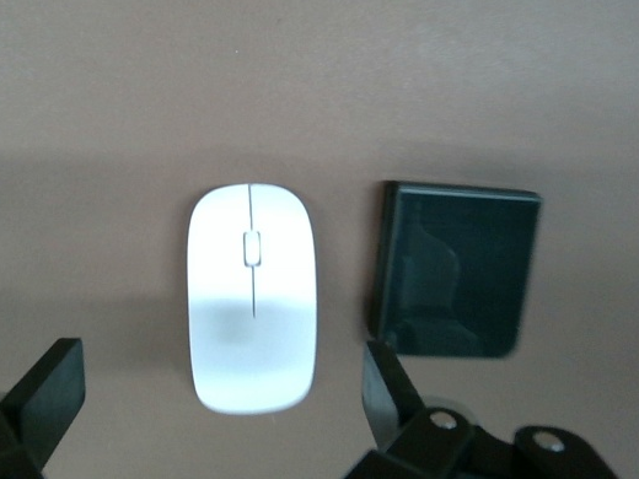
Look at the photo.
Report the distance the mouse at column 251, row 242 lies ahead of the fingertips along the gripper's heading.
approx. 0.039 m
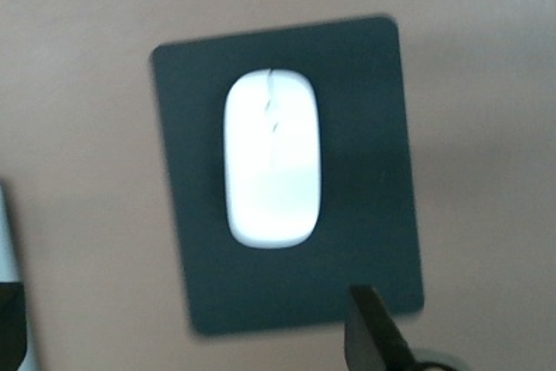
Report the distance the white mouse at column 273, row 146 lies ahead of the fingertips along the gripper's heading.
approx. 0.173 m
